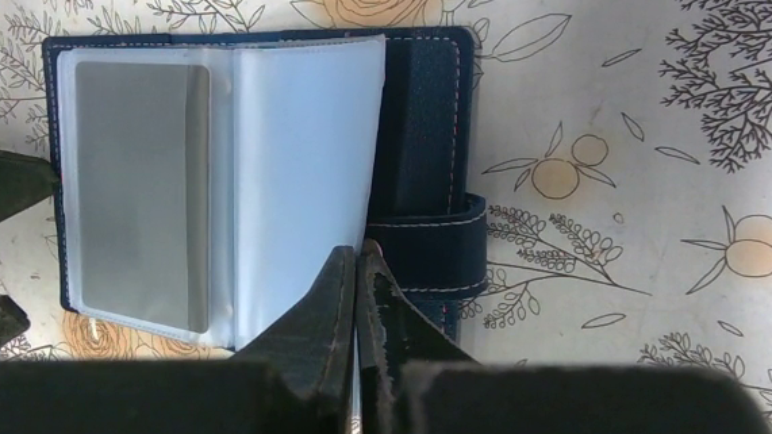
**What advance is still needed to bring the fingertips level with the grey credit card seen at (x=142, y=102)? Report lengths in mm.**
56 millimetres

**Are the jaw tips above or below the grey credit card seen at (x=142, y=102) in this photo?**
Below

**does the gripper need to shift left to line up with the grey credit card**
Yes

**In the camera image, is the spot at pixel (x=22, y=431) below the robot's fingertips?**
Yes

